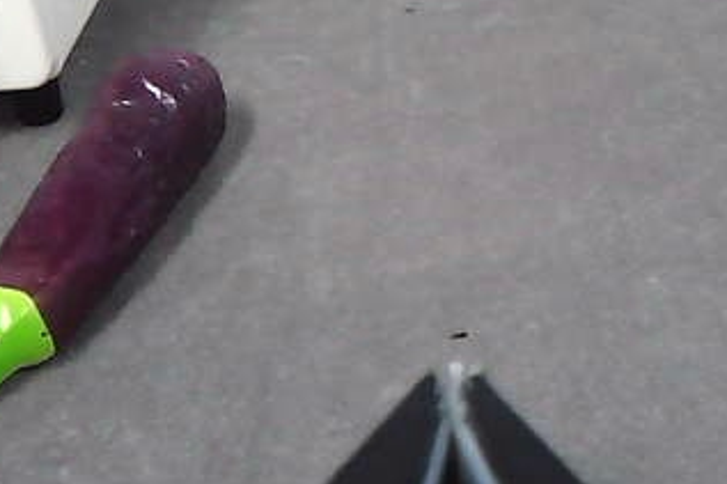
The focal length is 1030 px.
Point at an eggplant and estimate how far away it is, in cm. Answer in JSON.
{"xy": [150, 131], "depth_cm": 35.3}
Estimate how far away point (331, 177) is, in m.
0.39
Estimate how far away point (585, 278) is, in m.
0.34
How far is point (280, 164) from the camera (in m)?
0.40
